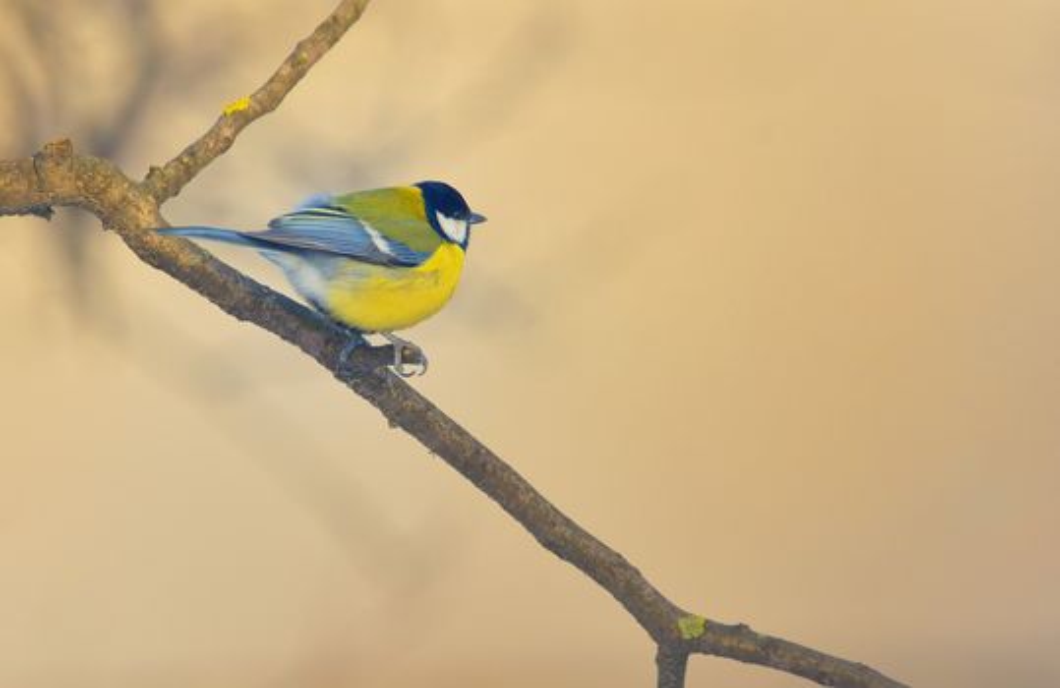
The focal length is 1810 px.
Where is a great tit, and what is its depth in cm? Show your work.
Position in the image: (366, 256)
Opposite edges: (162, 232), (461, 264)
Span in the image = √((461 - 162)² + (264 - 232)²) = 301 px
Actual span ≈ 12.3 cm
Distance from the camera = focal length · actual span / span in the image = 1810 · 12.3 / 301 = 74.0 cm
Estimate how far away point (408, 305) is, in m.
0.731
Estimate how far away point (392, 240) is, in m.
0.755
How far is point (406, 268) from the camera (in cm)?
74.5
